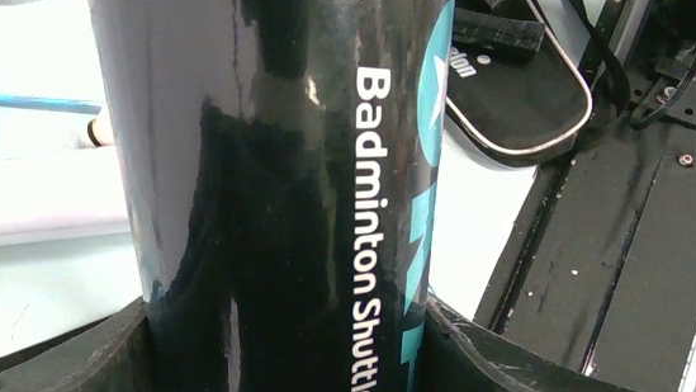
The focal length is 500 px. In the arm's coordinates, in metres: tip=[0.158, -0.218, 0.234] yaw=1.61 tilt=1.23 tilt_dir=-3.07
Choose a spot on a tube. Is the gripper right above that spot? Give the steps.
Tube: pixel (274, 65)
Spot straight below the gripper: (293, 293)
Gap right in the image ≈ 0.006 m (as if seen from straight overhead; perspective puts the point's pixel left of the landing spot)
Gap up in the image ≈ 0.014 m
Image right, in the arm's axes = (cos(yaw), sin(yaw)) = (cos(1.61), sin(1.61)) = (-0.039, 0.999)
Image up, in the arm's axes = (-sin(yaw), cos(yaw)) = (-0.999, -0.039)
Move = gap right × image right + gap up × image up = 0.006 × (-0.039, 0.999) + 0.014 × (-0.999, -0.039) = (-0.014, 0.005) m
Target = tip + move = (0.158, -0.218) + (-0.014, 0.005) = (0.144, -0.213) m
Distance to move = √((-0.014)² + 0.005²) = 0.015 m
Lined up (within 0.02 m)? 0.015 < 0.02, so yes
